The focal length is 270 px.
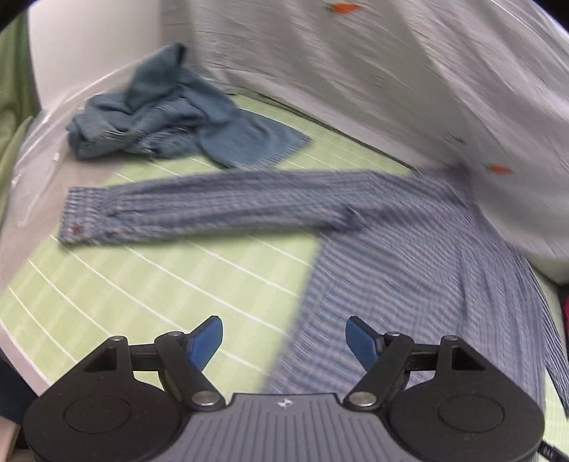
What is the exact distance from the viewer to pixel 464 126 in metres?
0.400

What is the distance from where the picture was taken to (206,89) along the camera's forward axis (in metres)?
0.409

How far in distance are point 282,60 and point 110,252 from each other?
529 mm

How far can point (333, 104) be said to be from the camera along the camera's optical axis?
1.714 ft

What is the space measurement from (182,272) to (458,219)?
0.503 metres

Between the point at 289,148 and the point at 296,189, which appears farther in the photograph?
the point at 289,148

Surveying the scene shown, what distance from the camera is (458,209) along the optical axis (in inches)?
19.53

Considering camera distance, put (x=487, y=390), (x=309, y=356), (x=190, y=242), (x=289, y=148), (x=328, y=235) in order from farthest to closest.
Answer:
(x=289, y=148) → (x=328, y=235) → (x=190, y=242) → (x=309, y=356) → (x=487, y=390)

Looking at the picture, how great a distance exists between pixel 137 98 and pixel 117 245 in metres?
0.261

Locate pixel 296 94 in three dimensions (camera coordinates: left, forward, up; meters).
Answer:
(-0.025, 0.531, 0.381)

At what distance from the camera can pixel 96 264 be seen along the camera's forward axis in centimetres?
25.3

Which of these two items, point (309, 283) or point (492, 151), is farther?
point (492, 151)

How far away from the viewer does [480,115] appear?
35.6 cm

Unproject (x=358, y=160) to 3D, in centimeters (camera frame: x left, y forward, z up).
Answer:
(-15.1, 51.2, 20.4)

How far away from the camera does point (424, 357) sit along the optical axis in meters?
0.084

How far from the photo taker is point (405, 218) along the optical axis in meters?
0.397

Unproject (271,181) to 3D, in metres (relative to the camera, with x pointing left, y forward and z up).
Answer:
(0.019, 0.364, 0.109)

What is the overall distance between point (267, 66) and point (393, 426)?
26.34 inches

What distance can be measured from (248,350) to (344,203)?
0.752ft

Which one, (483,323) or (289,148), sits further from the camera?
(289,148)

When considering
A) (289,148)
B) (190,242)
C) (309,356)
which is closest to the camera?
(309,356)

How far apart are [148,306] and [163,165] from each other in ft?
0.766

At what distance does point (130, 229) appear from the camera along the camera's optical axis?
0.278 metres
